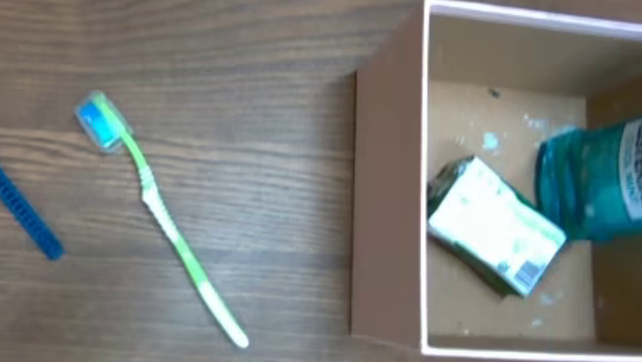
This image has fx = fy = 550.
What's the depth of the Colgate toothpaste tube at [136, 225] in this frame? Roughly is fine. No Colgate toothpaste tube visible
